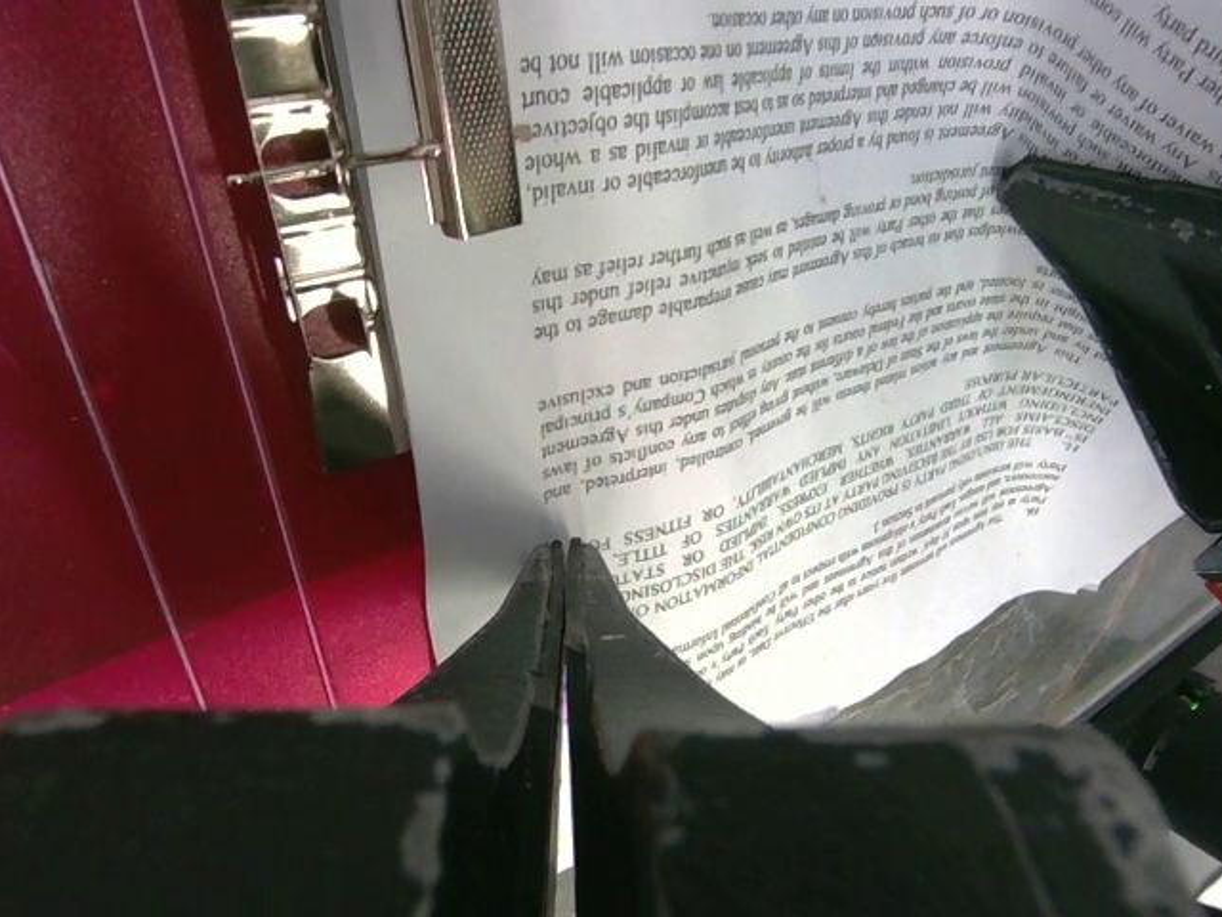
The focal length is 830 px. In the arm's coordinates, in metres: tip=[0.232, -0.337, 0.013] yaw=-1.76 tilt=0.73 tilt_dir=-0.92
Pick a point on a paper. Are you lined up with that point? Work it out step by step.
Paper: pixel (757, 371)
Spot straight below the gripper: (553, 553)
Gap right in the picture ≈ 0.044 m
Gap up in the picture ≈ 0.030 m
Picture right, in the arm's axes = (cos(yaw), sin(yaw)) = (cos(-1.76), sin(-1.76)) = (-0.188, -0.982)
Picture up, in the arm's axes = (-sin(yaw), cos(yaw)) = (0.982, -0.188)
Move = gap right × picture right + gap up × picture up = 0.044 × (-0.188, -0.982) + 0.030 × (0.982, -0.188) = (0.021, -0.049) m
Goal = tip + move = (0.232, -0.337) + (0.021, -0.049) = (0.253, -0.386) m
Length of the move = √(0.021² + (-0.049)²) = 0.053 m
Lined up (within 0.02 m)? 0.053 ≥ 0.02, so no
